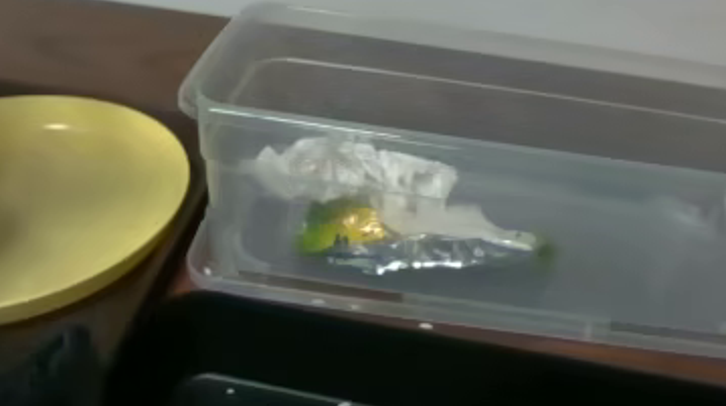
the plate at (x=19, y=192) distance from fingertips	0.344 m
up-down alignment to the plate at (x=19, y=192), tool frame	down 0.110 m
